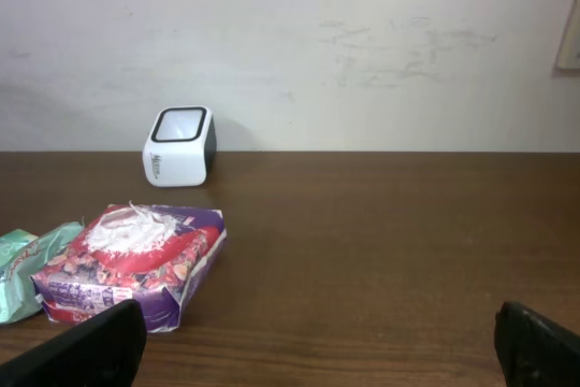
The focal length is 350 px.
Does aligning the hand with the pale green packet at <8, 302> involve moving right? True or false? false
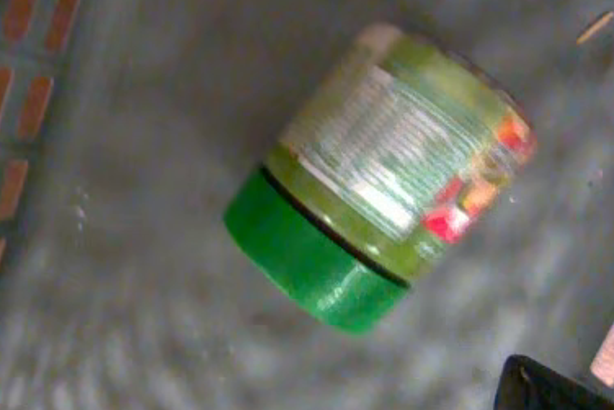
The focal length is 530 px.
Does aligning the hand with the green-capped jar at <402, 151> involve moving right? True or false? true
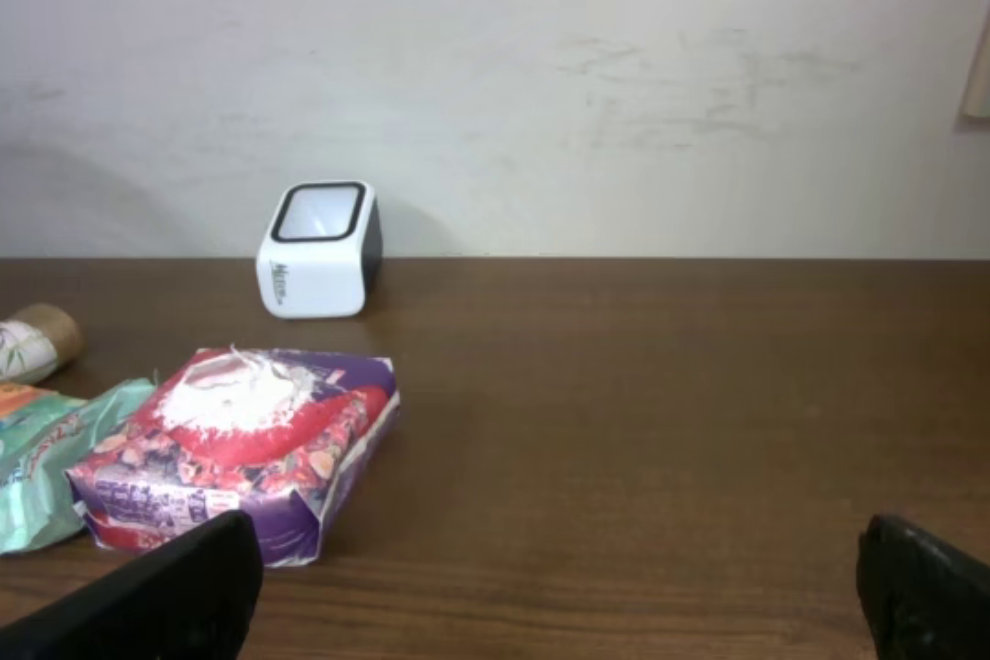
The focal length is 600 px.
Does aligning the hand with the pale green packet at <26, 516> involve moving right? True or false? false
